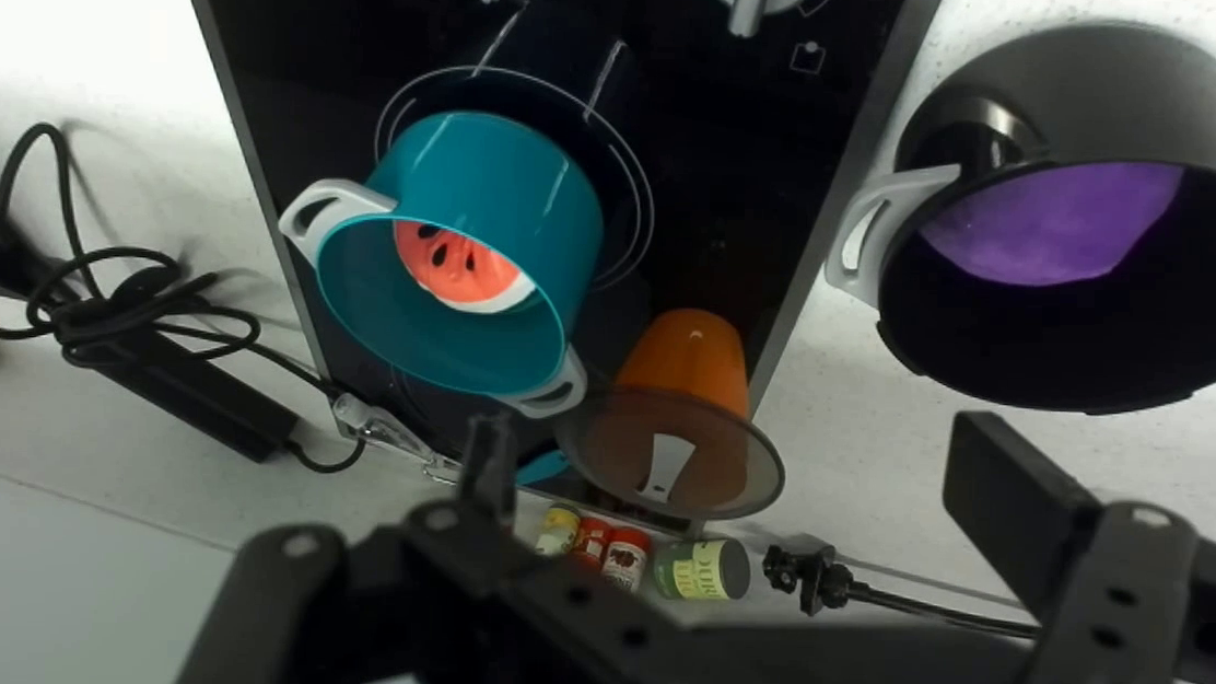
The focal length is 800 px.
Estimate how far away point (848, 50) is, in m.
0.291
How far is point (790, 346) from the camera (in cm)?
42.9
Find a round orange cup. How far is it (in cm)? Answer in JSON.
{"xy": [686, 356], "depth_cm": 39.2}
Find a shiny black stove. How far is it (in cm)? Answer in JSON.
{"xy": [734, 160], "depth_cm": 34.3}
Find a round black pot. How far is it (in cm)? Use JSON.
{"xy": [1122, 94], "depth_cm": 23.2}
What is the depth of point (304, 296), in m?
0.521
